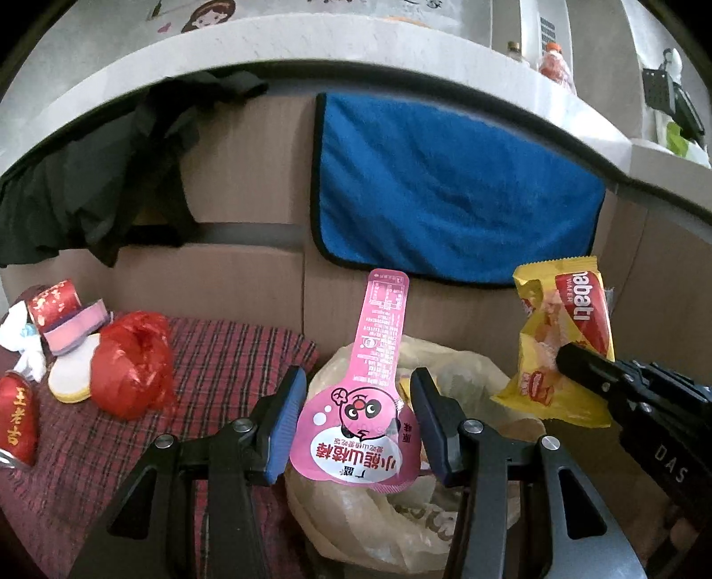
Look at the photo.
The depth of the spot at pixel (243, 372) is 243 millimeters.
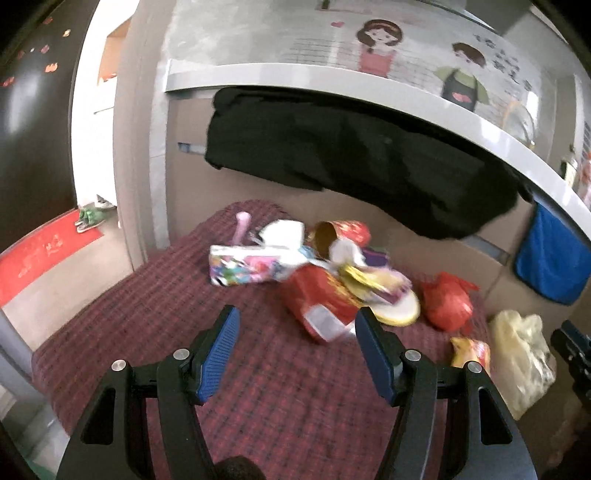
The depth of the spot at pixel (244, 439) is 141 millimeters.
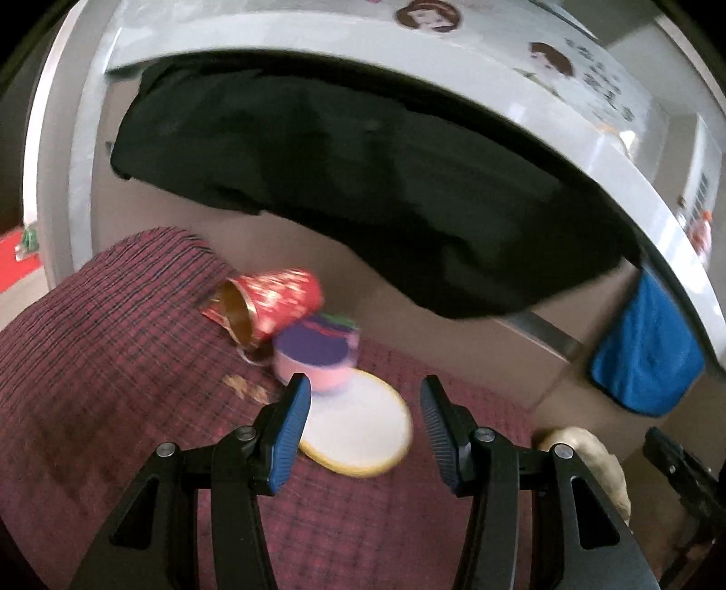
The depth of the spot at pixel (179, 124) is 223 millimeters.
